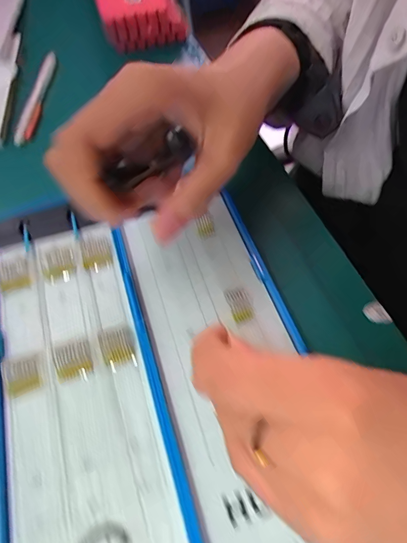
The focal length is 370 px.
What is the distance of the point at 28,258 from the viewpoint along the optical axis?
0.26m

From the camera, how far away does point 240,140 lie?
0.20 meters

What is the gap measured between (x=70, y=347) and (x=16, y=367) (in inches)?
1.25

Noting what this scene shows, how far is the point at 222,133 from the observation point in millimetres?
196

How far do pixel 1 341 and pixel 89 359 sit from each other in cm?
5.5

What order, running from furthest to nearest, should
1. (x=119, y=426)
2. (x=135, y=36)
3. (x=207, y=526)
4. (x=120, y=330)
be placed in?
(x=135, y=36) → (x=120, y=330) → (x=119, y=426) → (x=207, y=526)

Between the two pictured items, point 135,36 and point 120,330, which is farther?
point 135,36

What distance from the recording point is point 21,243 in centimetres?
26.5

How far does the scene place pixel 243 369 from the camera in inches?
4.98

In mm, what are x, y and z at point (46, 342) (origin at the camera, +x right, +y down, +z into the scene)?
(-95, 43, 227)

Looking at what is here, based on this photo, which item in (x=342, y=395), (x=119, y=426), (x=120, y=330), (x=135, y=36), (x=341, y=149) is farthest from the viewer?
(x=135, y=36)

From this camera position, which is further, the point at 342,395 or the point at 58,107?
the point at 58,107

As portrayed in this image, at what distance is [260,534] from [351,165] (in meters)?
0.28

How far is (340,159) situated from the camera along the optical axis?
0.32 m

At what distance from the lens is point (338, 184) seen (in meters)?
0.34

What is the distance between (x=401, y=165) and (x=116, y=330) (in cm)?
26.6

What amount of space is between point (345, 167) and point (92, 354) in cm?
25.9

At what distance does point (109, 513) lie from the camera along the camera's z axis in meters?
0.18

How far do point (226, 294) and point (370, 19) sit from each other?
0.21 metres

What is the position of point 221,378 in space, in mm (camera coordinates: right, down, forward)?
(6, 36, 126)

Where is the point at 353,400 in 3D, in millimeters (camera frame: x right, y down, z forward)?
(45, 39, 113)

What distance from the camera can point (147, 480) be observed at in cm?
18.9

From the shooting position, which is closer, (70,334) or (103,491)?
(103,491)
